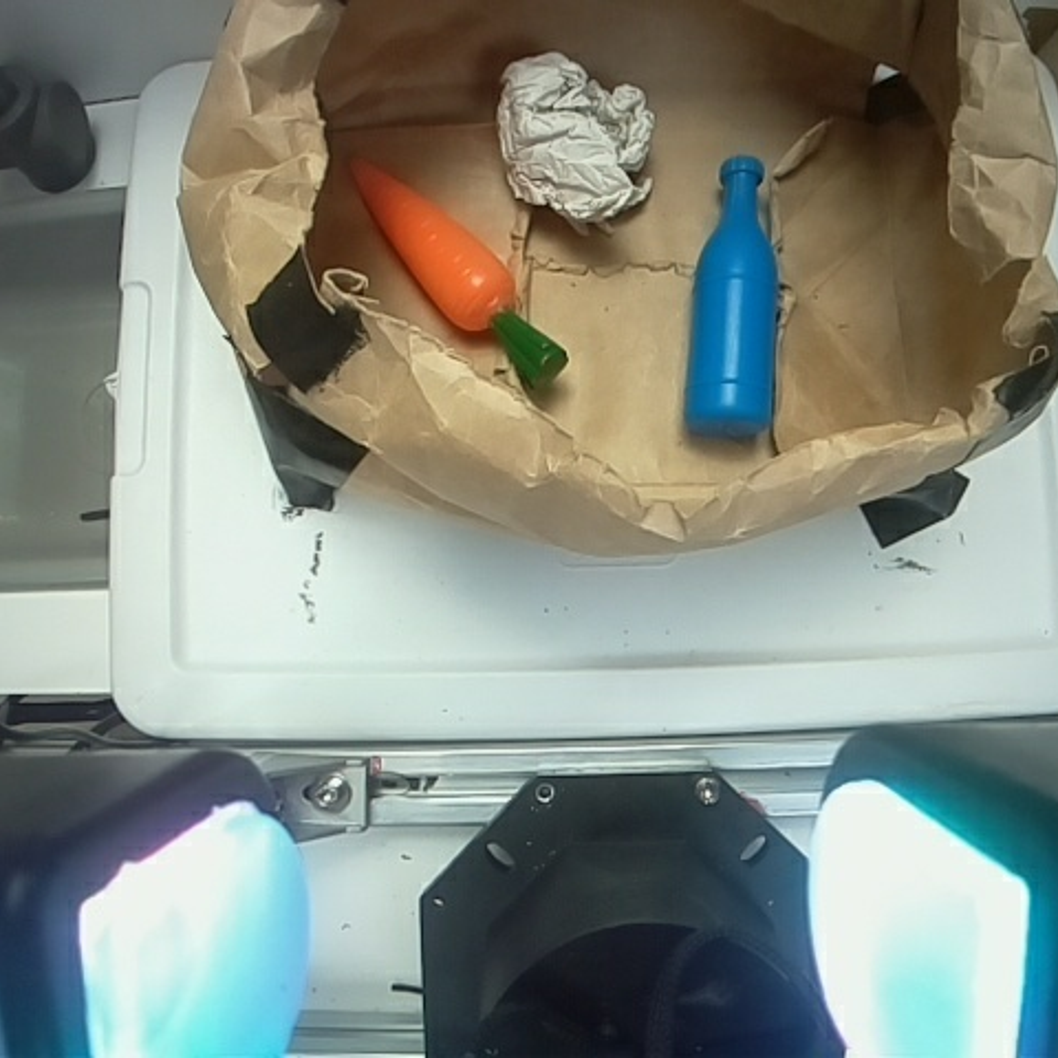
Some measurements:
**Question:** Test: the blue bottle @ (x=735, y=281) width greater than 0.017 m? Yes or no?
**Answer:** yes

